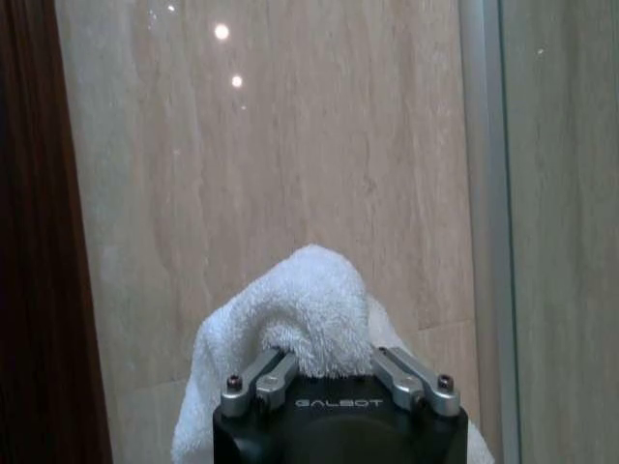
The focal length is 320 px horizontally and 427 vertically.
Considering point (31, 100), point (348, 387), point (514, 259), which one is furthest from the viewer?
point (514, 259)

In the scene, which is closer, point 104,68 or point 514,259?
point 104,68

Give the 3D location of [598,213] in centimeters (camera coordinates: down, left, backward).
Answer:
(-2.6, -41.7, -45.4)

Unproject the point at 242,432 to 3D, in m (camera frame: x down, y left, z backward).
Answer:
(0.052, 0.025, -0.111)

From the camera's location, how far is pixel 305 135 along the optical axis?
0.39 m

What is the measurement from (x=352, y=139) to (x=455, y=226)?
0.544 feet

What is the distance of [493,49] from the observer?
38.2 cm

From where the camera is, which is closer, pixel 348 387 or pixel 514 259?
pixel 348 387

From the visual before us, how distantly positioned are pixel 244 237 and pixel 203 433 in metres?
0.24

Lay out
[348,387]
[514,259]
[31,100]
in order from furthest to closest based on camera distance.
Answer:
[514,259]
[31,100]
[348,387]

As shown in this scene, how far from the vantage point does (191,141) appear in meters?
0.37

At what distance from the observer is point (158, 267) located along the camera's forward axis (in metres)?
0.38

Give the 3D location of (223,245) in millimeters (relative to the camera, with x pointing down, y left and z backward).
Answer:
(7, 108, -384)

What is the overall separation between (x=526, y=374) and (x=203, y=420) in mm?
468

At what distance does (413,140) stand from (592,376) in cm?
38.4

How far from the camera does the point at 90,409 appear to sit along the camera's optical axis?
35.6cm

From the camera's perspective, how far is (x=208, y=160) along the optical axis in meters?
0.38

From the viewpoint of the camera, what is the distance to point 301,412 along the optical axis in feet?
0.40

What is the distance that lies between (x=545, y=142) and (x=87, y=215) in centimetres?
59.8

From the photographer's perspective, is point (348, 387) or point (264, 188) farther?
point (264, 188)

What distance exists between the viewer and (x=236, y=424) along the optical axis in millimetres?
115

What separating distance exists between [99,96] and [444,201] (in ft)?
1.43

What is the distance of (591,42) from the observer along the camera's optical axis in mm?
440
